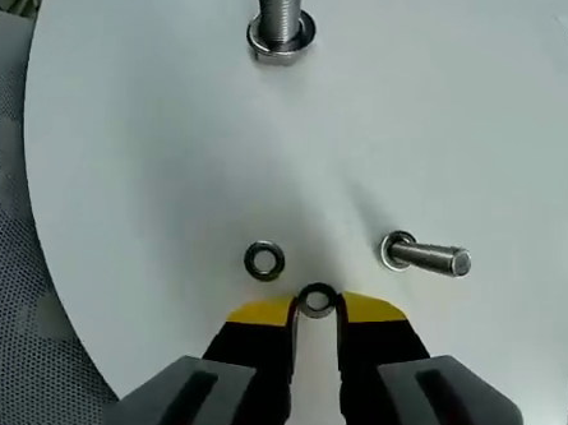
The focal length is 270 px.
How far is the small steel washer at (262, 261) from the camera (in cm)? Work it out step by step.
Real size ≈ 1.9 cm
Opposite edges: (244, 261), (284, 261)
Apparent size = 284 - 244 = 40 px
Distance from the camera = focal length * real size / apparent size = 270 * 1.9 / 40 = 12.8 cm
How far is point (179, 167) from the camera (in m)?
0.128
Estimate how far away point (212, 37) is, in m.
0.142
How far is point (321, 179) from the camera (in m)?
0.132
